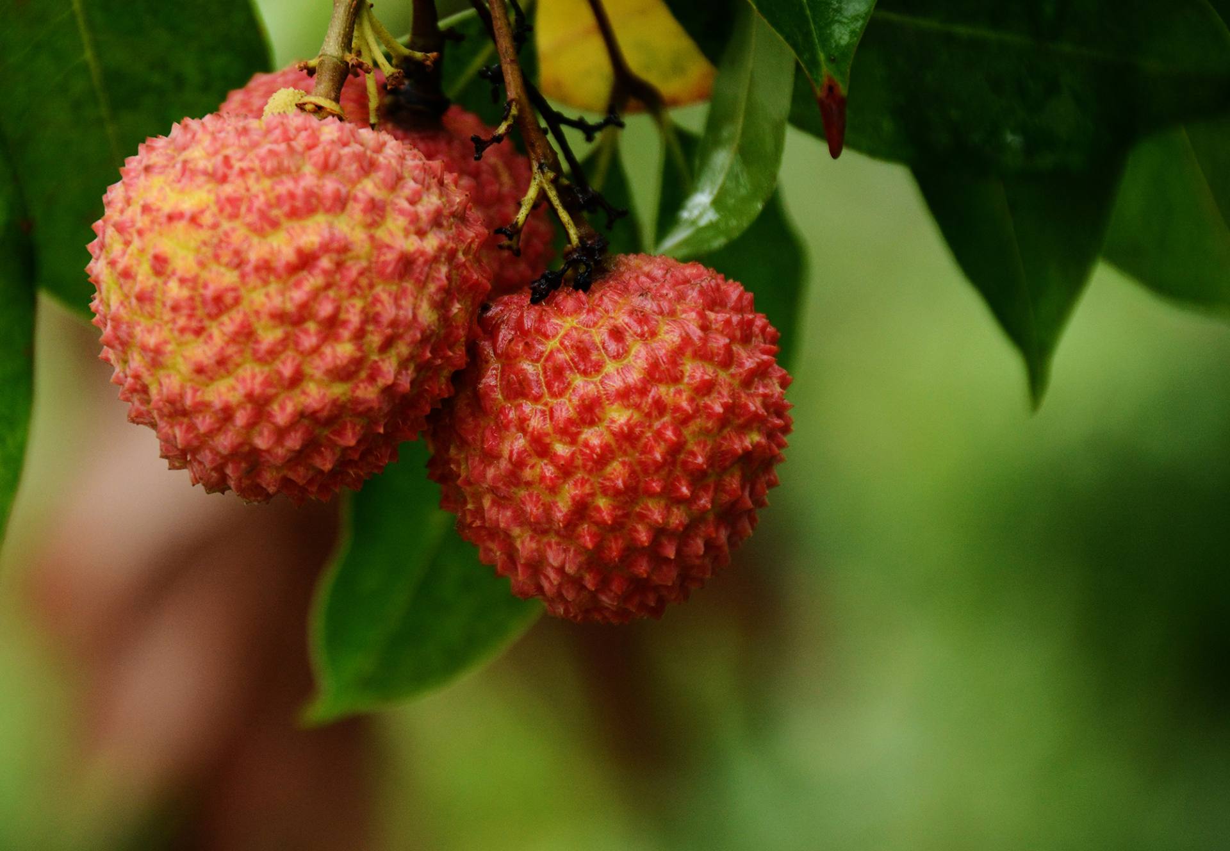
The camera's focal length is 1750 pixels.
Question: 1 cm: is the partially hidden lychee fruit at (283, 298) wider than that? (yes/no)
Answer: Yes

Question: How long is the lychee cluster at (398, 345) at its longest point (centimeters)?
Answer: 5.8 cm

